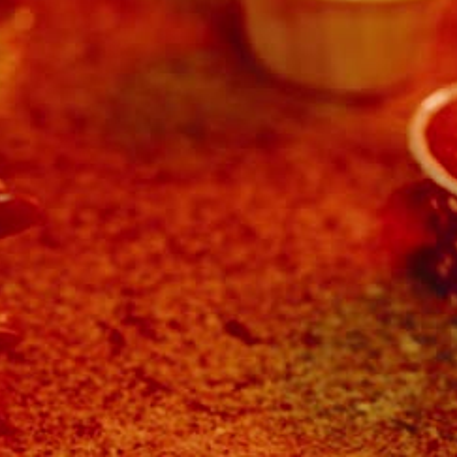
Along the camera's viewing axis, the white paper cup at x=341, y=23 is 479 mm out.
